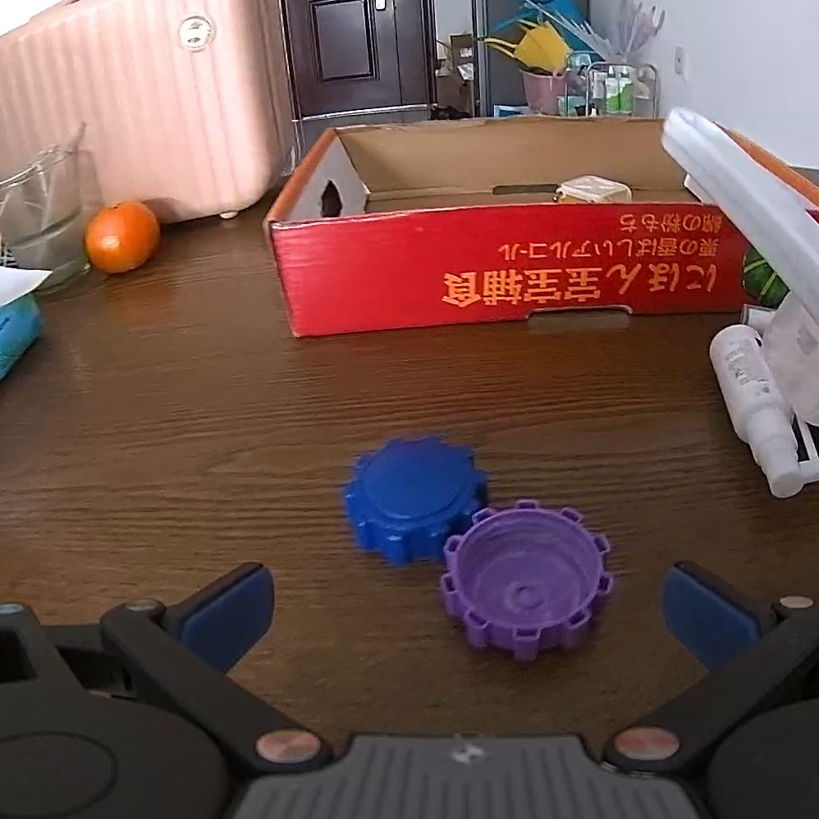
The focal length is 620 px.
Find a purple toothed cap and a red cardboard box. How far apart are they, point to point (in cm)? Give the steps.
Purple toothed cap: at (525, 582), depth ≈ 19.1 cm
Red cardboard box: at (434, 223), depth ≈ 29.5 cm
Difference across the image ≈ 15.3 cm
Depth difference = 29.5 - 19.1 = 10.4 cm
Straight-line distance = √(difference across the image² + depth difference²) = √(15.3² + 10.4²) = 18.5 cm
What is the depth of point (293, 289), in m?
0.314
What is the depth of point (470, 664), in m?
0.185
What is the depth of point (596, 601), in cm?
18.1
